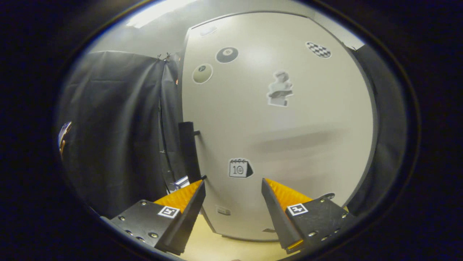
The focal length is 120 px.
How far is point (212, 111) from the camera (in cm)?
18.9
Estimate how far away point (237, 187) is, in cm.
18.3
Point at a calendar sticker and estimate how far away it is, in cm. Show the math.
Pixel: (240, 168)
Edge pixels: (228, 168), (251, 168)
Size in the image = 251 − 228 = 23 px
Actual size ≈ 3.6 cm
Distance = focal length × actual size ÷ size in the image = 120 × 3.6 ÷ 23 = 18.8 cm
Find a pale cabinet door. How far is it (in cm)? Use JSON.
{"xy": [282, 127], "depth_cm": 14.8}
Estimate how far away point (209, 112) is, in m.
0.191
